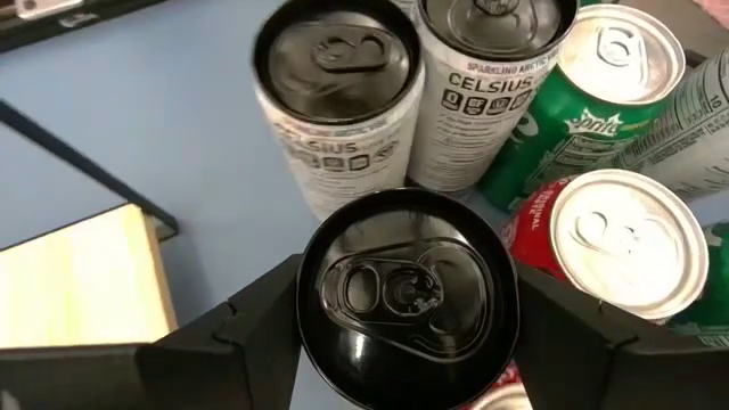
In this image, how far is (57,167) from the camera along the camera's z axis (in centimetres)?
27.0

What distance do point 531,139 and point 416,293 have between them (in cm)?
11.9

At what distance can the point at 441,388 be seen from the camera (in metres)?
0.085

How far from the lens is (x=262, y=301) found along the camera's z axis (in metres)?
0.075

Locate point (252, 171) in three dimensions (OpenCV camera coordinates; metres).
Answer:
(-0.085, -0.027, 0.273)

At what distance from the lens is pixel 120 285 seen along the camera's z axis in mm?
197

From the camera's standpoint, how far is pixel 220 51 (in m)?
0.316

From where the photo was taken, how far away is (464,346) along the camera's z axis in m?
0.087

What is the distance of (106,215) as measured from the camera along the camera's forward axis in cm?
21.1

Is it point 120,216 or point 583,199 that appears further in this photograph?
point 120,216

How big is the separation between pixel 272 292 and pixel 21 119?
147 mm

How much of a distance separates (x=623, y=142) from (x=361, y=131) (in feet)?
0.396

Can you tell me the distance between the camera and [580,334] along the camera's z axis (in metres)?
0.068

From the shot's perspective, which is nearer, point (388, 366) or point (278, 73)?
point (388, 366)

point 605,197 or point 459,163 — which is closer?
point 605,197

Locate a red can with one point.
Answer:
(604, 245)

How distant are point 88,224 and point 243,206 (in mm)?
90

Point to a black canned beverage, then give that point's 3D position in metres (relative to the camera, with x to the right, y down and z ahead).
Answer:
(404,290), at (0.009, 0.020, 0.091)

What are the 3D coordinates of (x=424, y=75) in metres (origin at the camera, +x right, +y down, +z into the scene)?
(0.019, -0.044, 0.122)

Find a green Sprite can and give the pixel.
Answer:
(580,103)
